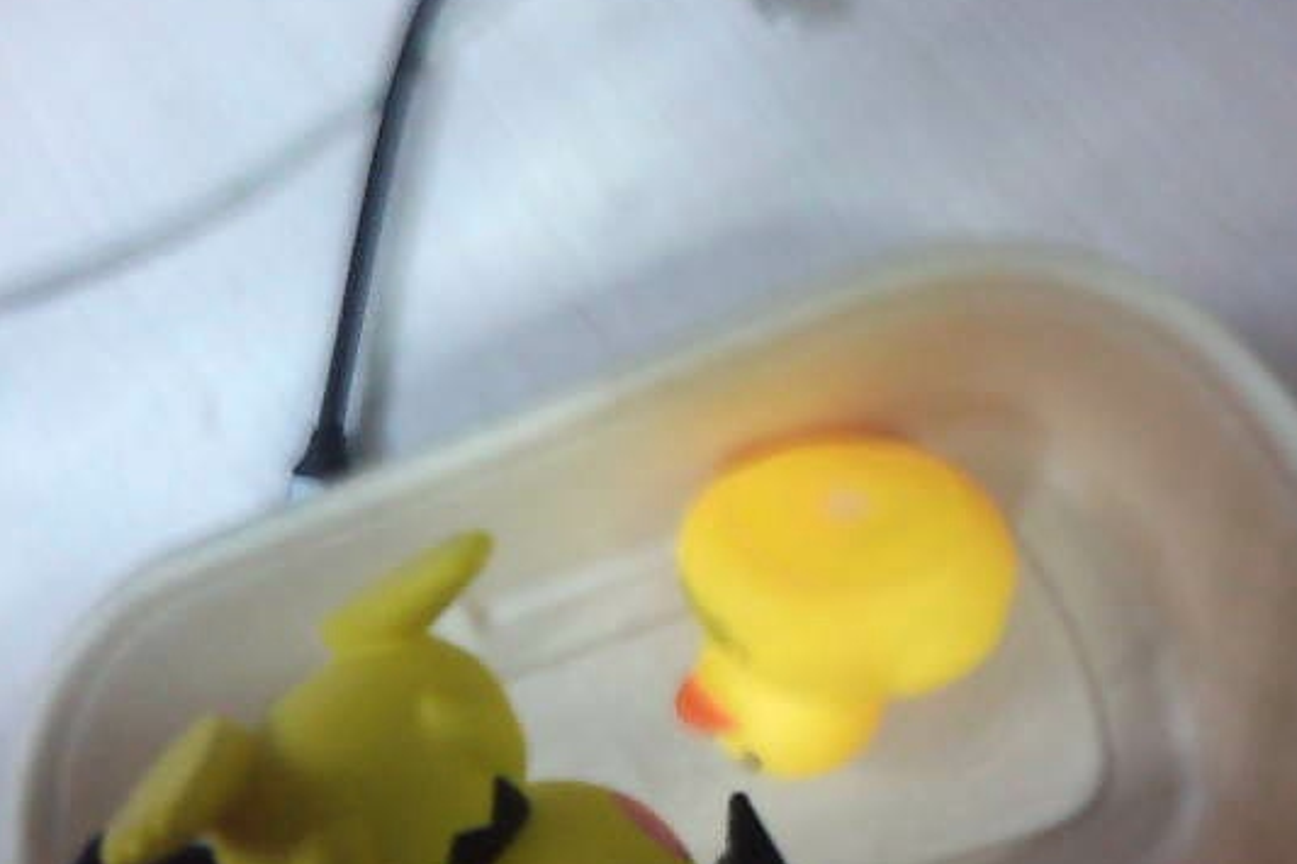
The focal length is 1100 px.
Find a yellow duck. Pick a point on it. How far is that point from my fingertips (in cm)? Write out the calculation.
Where the fingertips would meet: pixel (545, 819), depth ≈ 9.6 cm
Yellow duck: pixel (843, 560), depth ≈ 15.3 cm
Ahead = object depth − fingertip depth = 15.3 − 9.6 = 5.7 cm
Right of the fingertips ≈ 3.6 cm
Down from the fingertips ≈ -1.3 cm
Total distance = √(ahead² + right² + down²) = √(5.7² + 3.6² + (-1.3)²) = 6.9 cm
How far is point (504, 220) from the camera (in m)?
0.21
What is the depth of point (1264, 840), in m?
0.17
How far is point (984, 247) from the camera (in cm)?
17.2
